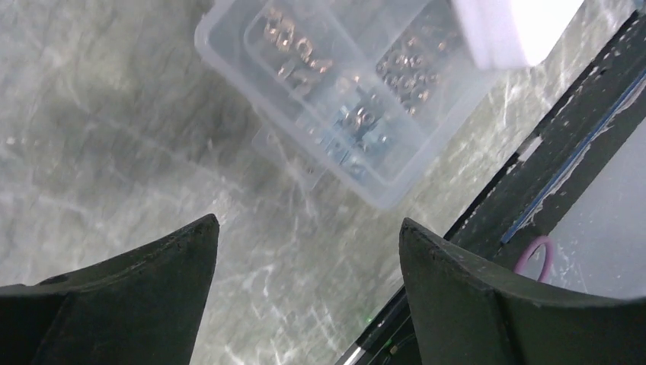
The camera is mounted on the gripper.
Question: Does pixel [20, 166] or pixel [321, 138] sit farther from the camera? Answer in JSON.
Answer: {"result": "pixel [321, 138]"}

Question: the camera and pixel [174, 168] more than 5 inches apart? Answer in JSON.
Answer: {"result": true}

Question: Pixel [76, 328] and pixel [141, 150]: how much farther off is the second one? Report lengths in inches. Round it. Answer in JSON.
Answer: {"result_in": 4}

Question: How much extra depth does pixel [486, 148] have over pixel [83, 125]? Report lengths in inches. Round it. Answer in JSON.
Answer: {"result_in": 5}

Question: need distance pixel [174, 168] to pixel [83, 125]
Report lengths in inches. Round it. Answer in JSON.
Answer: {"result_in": 2}

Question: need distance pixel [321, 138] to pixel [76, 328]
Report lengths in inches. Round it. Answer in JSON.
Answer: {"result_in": 6}

